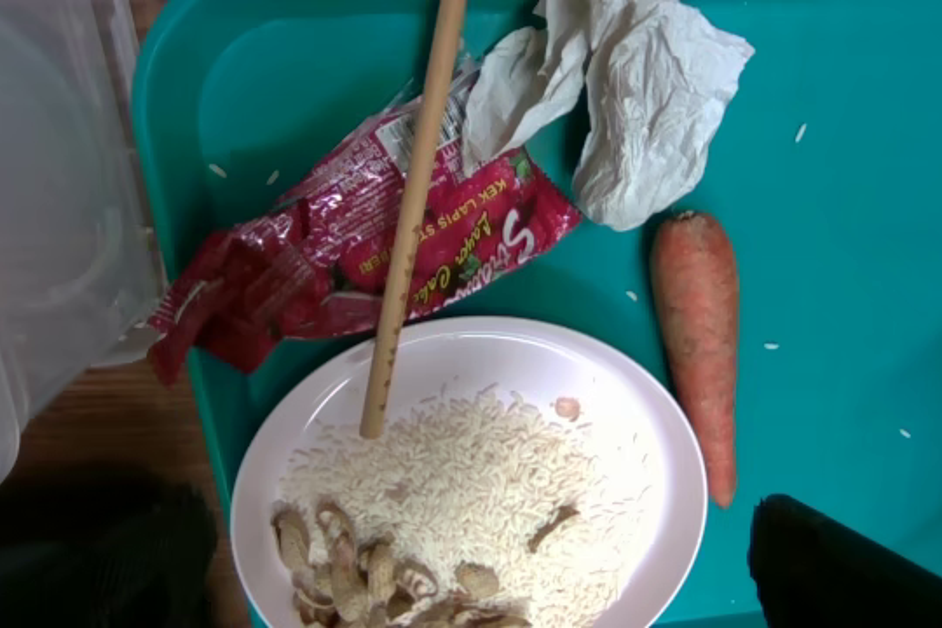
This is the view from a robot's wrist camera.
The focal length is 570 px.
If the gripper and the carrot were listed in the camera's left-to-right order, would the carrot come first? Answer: No.
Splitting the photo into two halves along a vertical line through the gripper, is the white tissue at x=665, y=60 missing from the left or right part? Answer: Left.
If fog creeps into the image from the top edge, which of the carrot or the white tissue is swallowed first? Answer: The white tissue.
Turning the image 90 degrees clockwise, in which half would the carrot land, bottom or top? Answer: Bottom.
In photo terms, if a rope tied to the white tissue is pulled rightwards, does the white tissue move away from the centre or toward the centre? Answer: Away from the centre.
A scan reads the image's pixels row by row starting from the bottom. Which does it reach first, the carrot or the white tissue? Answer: The carrot.
